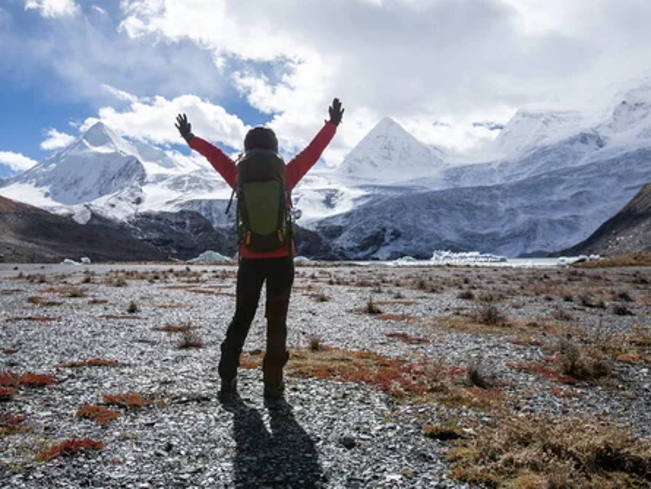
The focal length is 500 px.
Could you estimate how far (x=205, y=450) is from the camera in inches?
219

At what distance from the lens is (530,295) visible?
27781 millimetres

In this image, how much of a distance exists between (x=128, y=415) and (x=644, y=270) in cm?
5933

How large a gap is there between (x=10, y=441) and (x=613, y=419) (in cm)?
750

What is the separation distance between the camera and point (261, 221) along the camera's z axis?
6.72m

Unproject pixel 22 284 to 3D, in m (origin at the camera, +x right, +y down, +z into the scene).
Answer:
(-18.67, 2.48, 29.88)

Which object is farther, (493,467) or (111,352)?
(111,352)

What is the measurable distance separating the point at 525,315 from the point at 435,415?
12.8 meters

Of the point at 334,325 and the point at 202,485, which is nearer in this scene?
the point at 202,485

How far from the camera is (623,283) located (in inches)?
1430

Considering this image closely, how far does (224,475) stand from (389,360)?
5588mm

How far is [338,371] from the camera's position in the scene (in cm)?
919

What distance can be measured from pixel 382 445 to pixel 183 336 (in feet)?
23.7

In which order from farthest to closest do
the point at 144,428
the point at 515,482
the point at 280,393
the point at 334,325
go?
the point at 334,325 > the point at 280,393 > the point at 144,428 > the point at 515,482

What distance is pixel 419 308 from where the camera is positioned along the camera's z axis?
20.5 meters

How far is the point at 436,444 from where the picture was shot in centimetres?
582

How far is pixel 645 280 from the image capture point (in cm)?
3592

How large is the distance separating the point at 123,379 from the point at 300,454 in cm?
426

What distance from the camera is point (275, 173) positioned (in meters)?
6.87

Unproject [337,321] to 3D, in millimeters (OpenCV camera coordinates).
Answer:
(369, 2532, 16456)

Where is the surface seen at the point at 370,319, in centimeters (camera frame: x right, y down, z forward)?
(150, 252, 1676)

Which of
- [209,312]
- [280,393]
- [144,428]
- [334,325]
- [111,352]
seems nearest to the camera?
[144,428]

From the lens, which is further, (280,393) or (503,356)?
(503,356)
